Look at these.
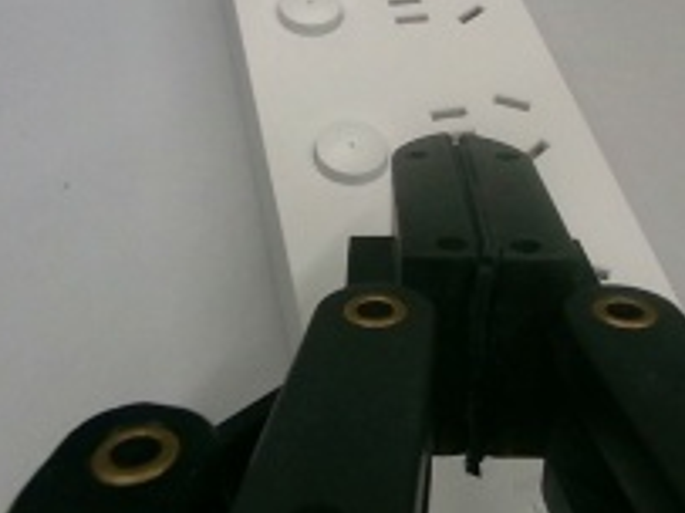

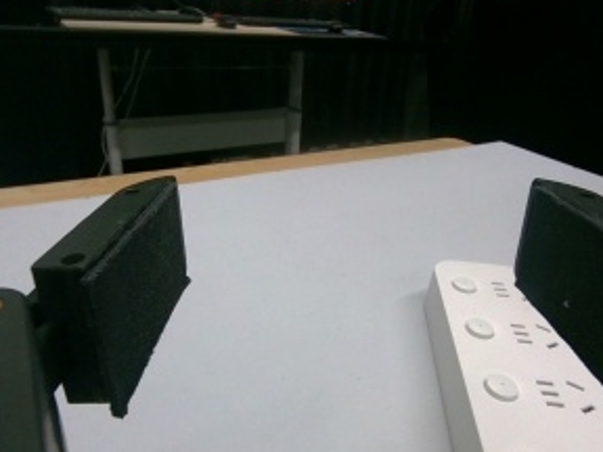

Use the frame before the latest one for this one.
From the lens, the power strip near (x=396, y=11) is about 17.5 cm away.
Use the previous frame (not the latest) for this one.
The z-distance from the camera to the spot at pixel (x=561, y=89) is 16.1 cm.
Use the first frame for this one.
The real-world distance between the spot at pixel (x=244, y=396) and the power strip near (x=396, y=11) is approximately 9.6 cm.
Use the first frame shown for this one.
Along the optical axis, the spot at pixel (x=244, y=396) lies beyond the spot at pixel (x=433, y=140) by 3.4 cm.
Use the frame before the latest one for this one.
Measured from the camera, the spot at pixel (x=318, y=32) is 17.0 cm away.
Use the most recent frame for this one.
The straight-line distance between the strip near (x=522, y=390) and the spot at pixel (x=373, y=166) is 43.5 cm.
